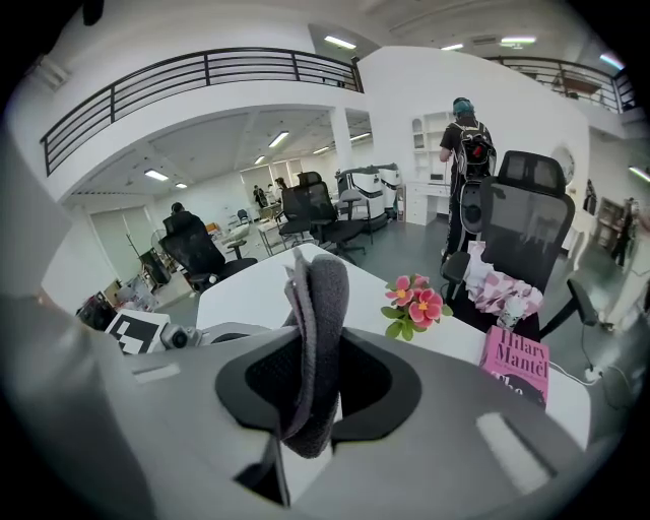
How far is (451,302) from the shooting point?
665 millimetres

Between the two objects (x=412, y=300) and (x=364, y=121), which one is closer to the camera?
(x=412, y=300)

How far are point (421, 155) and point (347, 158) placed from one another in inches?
55.30

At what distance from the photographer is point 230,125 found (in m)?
2.247

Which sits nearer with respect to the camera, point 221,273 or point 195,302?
point 221,273

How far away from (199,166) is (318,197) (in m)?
4.370

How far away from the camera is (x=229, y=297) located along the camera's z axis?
52.9 centimetres

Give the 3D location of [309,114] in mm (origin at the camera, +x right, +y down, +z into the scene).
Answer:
(-318, -3228, 2842)

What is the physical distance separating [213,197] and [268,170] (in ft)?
6.906

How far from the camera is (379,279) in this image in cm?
46.7

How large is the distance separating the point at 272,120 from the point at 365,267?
3613mm

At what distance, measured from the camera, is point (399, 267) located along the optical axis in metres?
1.630

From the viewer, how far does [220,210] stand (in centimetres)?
465.9

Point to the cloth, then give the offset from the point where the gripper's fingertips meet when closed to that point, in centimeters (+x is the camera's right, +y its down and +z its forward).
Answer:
[320,326], offset (0.6, -1.4, -3.0)

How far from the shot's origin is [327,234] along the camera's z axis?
168.2 cm

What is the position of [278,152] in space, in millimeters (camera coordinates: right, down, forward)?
(-1466, -3326, 4472)

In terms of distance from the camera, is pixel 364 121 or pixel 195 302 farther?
pixel 364 121

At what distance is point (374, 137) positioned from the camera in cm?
284.8
